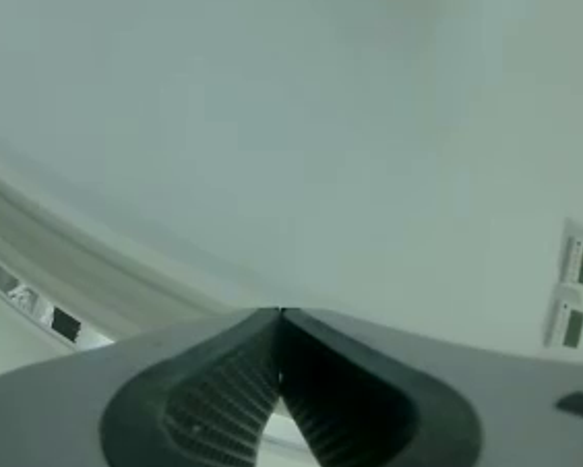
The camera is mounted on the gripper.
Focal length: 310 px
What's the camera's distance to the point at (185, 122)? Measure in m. About 0.481 m.
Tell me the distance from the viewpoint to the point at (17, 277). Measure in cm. About 38.7 cm.
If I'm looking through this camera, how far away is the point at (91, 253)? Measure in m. About 0.450 m.
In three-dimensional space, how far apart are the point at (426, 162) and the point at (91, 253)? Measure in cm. About 58.0 cm.
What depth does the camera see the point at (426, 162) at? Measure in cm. About 51.8 cm.
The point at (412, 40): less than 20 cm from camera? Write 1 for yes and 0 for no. 0
